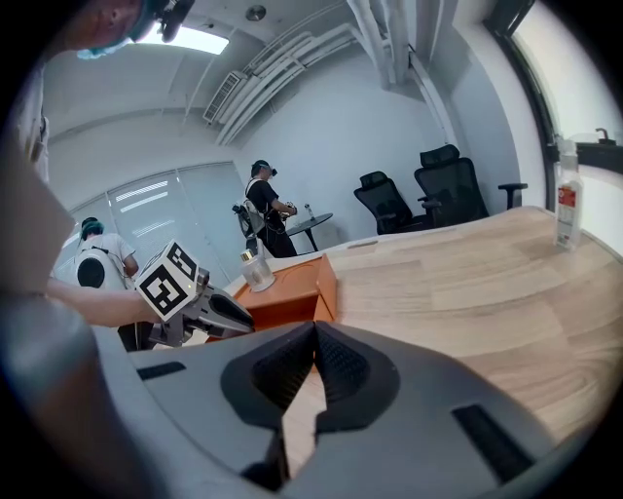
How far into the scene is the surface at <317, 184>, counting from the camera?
2.06 m
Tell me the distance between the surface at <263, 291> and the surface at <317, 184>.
2.04 m
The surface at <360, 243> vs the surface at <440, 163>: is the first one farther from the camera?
no
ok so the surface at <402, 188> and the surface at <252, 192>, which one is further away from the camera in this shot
the surface at <402, 188>
